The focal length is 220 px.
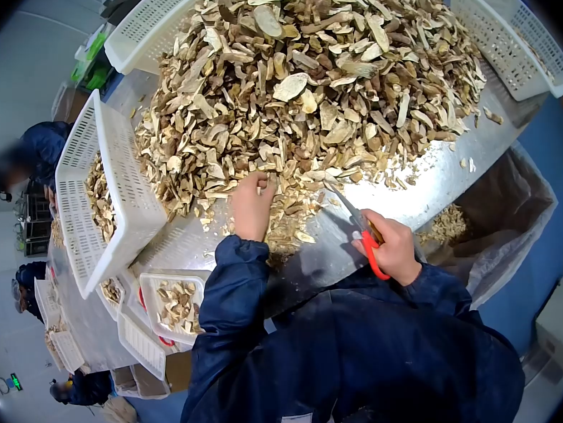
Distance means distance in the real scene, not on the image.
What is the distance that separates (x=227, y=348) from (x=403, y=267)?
30.4cm

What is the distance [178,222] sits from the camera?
0.52 m

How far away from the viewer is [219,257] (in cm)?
35.8

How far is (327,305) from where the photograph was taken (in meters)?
0.28

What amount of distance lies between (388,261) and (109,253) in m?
0.53

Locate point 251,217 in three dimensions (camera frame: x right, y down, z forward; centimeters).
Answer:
(-5.1, 1.0, 36.7)

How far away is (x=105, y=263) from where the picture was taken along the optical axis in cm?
36.2

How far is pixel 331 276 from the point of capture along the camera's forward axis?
414 mm

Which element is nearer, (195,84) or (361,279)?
(195,84)

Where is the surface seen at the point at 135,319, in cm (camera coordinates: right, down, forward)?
(-54.1, 39.1, 61.1)

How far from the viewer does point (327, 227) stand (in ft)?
1.36

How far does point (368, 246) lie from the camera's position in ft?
1.03

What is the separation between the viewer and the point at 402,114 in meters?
0.32

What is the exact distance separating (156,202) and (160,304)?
305 mm

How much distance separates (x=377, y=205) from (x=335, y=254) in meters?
0.12

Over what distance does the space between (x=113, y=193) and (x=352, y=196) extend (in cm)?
46.9

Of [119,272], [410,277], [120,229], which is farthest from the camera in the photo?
[119,272]

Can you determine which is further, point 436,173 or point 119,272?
point 119,272

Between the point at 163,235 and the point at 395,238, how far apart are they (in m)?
0.55

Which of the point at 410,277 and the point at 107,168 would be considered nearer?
the point at 410,277

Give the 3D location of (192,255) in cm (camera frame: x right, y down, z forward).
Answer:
(-22.0, 10.6, 50.5)

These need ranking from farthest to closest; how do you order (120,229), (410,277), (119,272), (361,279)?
(119,272), (361,279), (120,229), (410,277)

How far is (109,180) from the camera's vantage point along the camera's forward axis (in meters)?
0.35
